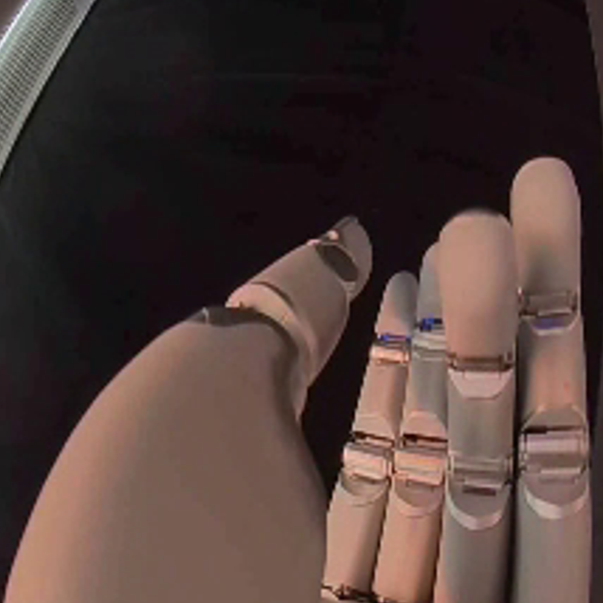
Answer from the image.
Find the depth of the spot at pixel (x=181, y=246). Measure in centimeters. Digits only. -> 80.1
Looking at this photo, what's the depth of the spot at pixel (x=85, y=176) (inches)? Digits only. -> 38.0
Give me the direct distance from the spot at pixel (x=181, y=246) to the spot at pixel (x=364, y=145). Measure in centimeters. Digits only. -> 41.4
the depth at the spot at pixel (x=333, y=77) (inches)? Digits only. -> 32.4
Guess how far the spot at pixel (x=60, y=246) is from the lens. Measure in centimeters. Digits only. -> 91.7
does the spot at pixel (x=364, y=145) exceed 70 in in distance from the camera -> no
